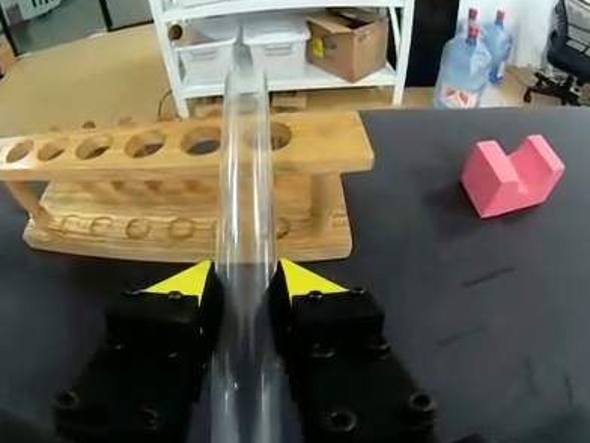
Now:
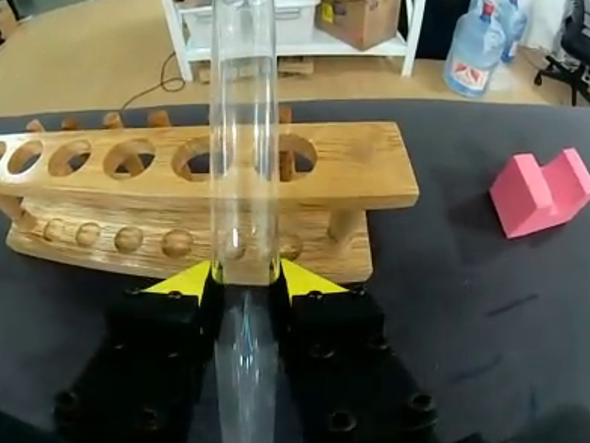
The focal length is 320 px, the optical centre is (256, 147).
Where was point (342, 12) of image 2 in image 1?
[332, 46]
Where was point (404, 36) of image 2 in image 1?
[393, 66]
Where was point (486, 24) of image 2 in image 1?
[472, 47]
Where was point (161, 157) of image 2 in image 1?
[172, 142]
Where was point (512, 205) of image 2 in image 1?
[481, 187]
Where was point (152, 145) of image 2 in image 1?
[163, 134]
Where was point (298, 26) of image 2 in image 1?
[290, 61]
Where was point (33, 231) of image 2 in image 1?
[50, 226]
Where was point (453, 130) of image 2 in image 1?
[426, 133]
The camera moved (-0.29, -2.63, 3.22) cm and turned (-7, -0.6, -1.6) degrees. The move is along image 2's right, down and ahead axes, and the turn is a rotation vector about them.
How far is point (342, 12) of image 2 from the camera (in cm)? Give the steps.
In image 1: (332, 46)
Lens distortion: too large to triangulate
Estimated depth ≈ 130.6 cm
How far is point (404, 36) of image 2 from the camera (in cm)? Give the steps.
In image 1: (393, 66)
Lens distortion: too large to triangulate
Estimated depth ≈ 150.6 cm
